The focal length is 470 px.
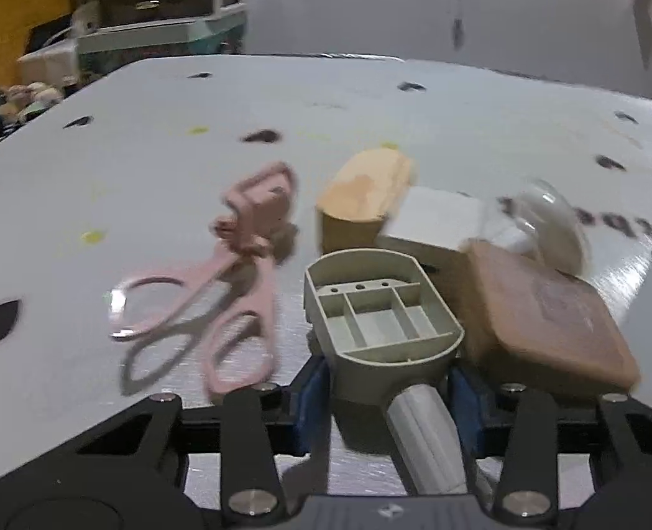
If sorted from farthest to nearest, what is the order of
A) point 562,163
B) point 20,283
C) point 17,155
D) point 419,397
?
point 17,155 > point 562,163 > point 20,283 > point 419,397

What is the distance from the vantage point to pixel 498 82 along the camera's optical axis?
0.499 m

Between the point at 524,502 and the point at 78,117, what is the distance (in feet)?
1.670

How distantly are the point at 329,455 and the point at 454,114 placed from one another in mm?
346

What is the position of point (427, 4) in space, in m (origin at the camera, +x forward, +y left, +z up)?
(0.985, -0.229, 0.635)

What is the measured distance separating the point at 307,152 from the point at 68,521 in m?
0.305

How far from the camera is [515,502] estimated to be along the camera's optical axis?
5.8cm

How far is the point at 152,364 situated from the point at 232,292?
5.2 centimetres

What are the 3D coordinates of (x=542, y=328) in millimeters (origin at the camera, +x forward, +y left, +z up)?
(143, -72, -22)

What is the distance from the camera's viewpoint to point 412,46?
105.7 centimetres

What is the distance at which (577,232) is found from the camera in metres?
0.179

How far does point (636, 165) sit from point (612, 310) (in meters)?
0.216

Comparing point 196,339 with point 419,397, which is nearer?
point 419,397

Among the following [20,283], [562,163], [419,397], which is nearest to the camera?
[419,397]

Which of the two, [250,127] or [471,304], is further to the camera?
[250,127]

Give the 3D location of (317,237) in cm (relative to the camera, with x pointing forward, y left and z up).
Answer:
(25.0, 0.4, 1.5)

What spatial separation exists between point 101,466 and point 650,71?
4.377 feet

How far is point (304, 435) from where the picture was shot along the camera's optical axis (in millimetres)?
98

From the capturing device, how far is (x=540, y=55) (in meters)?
0.985

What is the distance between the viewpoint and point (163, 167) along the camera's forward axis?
321mm

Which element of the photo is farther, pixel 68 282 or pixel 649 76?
pixel 649 76

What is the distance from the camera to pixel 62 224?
265 mm

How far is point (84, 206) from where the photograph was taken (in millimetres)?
281
